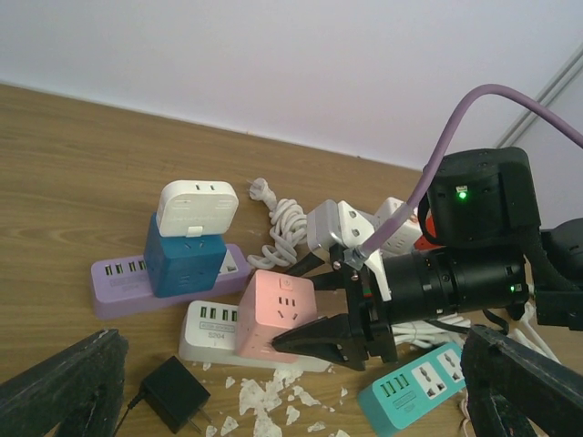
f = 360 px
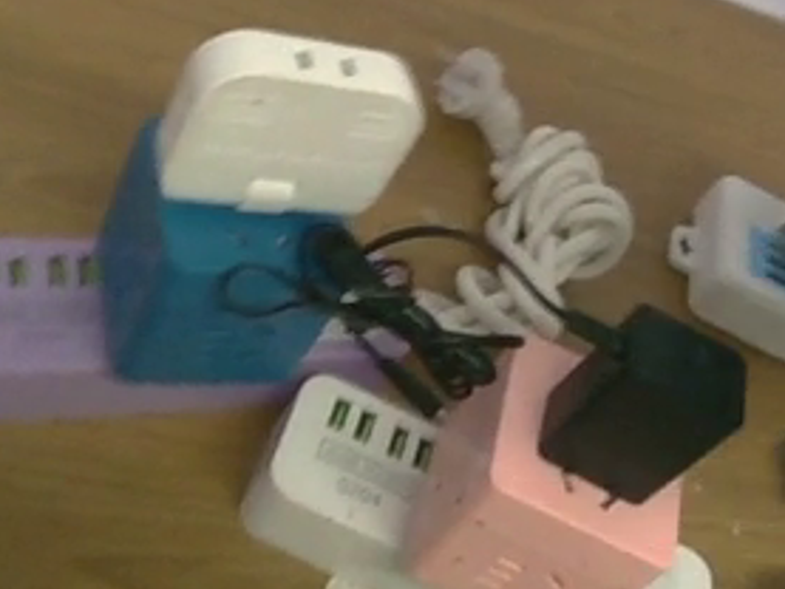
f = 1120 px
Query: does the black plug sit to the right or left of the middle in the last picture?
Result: right
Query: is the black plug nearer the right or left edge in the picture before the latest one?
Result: left
